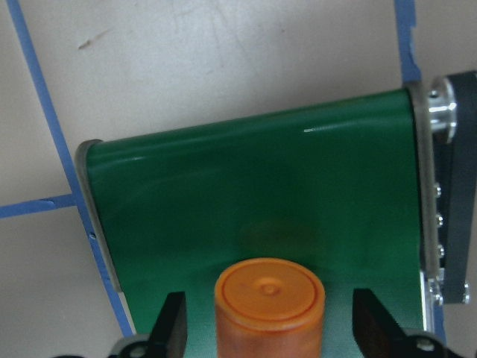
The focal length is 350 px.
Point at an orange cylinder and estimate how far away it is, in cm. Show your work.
Location: (269, 298)
Edge pixels: (215, 308), (323, 308)
Size in the image = 323 - 215 = 108 px
Actual size: about 4.4 cm
Distance = focal length * actual size / size in the image = 350 * 4.4 / 108 = 14.3 cm
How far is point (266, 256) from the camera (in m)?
0.16
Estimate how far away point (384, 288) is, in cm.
15.7
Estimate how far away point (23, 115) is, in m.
0.26
